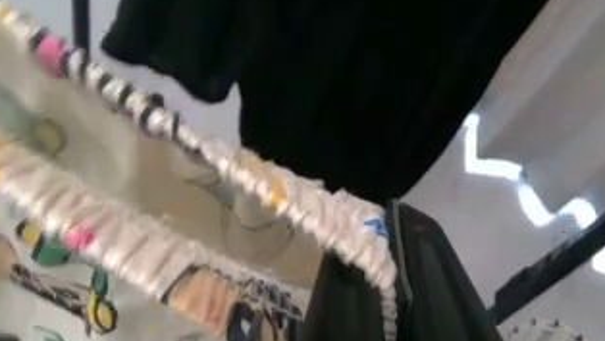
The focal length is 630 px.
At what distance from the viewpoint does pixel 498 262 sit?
51.25 inches

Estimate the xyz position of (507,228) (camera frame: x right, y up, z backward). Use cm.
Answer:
(45.6, -12.9, -135.8)

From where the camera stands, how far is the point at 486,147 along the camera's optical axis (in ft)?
4.910

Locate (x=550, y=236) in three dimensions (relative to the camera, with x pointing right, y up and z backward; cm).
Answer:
(56.0, -14.8, -137.6)

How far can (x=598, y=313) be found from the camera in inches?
51.21

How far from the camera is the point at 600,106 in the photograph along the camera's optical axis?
1.244 meters

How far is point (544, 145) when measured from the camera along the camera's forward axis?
1.396 meters

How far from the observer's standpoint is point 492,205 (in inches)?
54.72

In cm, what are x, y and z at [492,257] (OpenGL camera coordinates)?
(40.7, -18.6, -130.5)

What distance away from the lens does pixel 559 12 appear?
123.3 centimetres

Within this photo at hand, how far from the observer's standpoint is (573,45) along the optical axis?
1220 millimetres

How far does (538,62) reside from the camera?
1.307 m
